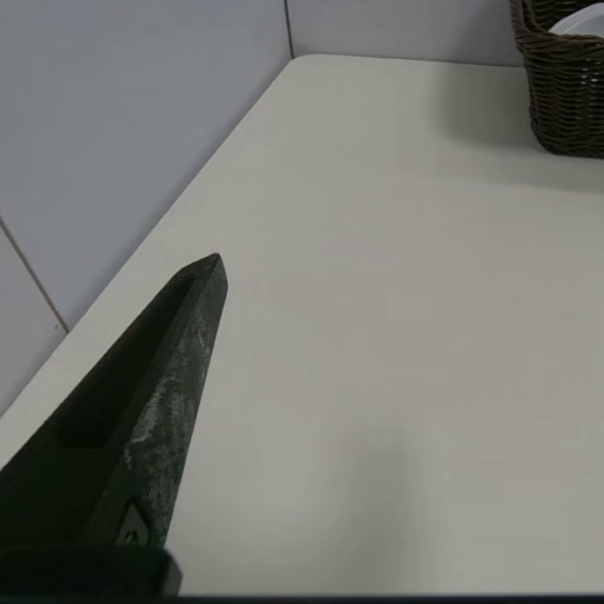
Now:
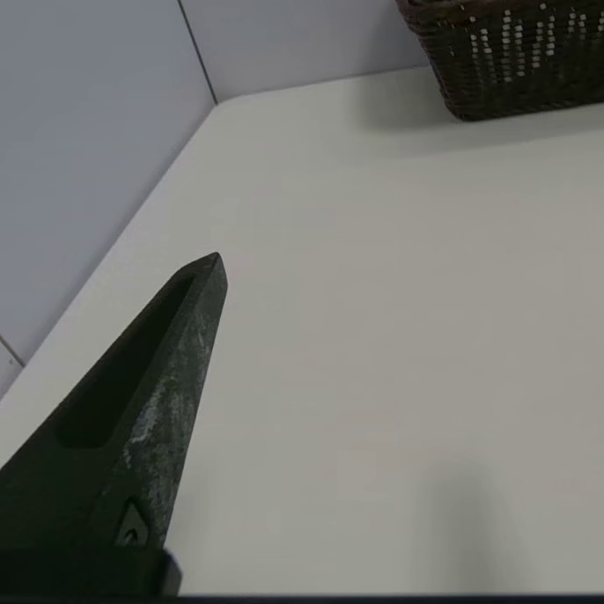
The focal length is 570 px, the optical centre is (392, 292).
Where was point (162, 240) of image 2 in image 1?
[219, 215]
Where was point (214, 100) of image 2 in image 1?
[290, 54]
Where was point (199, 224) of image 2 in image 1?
[258, 206]
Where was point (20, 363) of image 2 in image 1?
[65, 328]
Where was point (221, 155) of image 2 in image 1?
[290, 124]
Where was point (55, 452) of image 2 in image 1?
on the gripper
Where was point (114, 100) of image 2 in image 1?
[195, 52]
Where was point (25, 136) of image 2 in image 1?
[103, 91]
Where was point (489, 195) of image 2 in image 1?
[560, 251]
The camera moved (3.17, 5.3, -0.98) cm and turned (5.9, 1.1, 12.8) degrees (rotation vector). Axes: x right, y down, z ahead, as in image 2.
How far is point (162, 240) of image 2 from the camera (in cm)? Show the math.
In image 1: (219, 215)
Lens distortion: small
With the camera's turn undone = (219, 215) rotated by (-5.9, -1.1, -12.8) degrees = (202, 315)
Parallax in y = 315 - 240 = 75 px
Pixels from centre = 315 - 292 = 23 px
Depth = (focal length * move down - pixels from centre * move ahead) / parallax = (570 * 5.3 - 23 * (-0.98)) / 75 = (3021 - (-22.54)) / 75 = 3043.54 / 75 = 40.6 cm
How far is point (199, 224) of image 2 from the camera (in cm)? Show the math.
In image 1: (258, 206)
Lens distortion: small
With the camera's turn undone = (258, 206) rotated by (-5.9, -1.1, -12.8) degrees = (238, 297)
Parallax in y = 297 - 224 = 73 px
Pixels from centre = 297 - 292 = 5 px
Depth = (focal length * move down - pixels from centre * move ahead) / parallax = (570 * 5.3 - 5 * (-0.98)) / 73 = (3021 - (-4.9)) / 73 = 3025.9 / 73 = 41.5 cm
